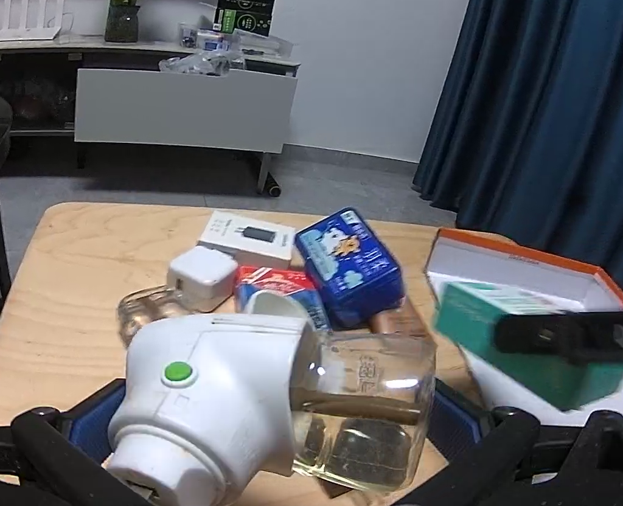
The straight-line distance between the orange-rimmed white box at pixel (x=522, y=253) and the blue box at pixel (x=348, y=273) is 23 centimetres.
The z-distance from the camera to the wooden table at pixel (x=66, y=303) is 29 centimetres.
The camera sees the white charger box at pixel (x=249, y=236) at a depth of 38 centimetres.
